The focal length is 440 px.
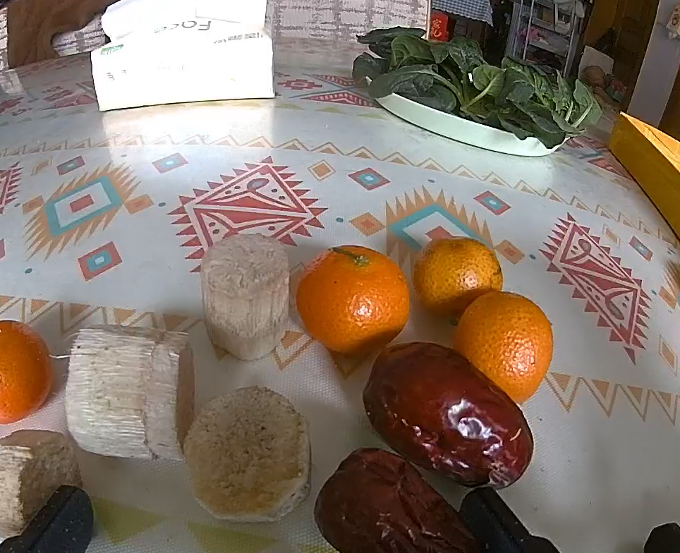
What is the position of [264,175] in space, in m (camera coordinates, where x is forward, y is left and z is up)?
(0.226, 0.039, 0.054)

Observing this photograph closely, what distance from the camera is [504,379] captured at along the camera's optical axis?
0.12m

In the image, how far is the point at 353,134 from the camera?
27.8 centimetres

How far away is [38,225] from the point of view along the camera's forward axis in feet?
0.60

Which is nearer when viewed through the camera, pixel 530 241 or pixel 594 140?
pixel 530 241

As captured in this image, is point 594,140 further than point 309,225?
Yes

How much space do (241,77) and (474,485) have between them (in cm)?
30.0

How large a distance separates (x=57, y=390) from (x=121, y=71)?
25.8cm

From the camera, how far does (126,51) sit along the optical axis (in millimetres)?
265

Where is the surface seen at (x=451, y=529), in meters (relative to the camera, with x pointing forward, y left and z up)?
(0.082, -0.026, -0.054)

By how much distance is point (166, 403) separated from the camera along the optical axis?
9.2 cm

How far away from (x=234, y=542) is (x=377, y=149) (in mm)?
230

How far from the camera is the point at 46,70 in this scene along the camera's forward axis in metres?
0.45

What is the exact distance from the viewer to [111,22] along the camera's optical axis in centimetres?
27.0

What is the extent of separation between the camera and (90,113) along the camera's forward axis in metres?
0.30

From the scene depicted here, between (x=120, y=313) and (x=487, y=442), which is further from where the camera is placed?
(x=120, y=313)

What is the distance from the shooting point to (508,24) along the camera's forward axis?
3155 mm

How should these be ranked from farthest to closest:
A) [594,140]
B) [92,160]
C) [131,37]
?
[594,140] → [131,37] → [92,160]

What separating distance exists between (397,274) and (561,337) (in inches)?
3.30

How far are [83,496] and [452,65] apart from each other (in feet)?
1.10

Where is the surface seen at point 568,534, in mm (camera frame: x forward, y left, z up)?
(103, -75, -73)

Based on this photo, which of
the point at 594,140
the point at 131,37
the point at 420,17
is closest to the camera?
the point at 131,37
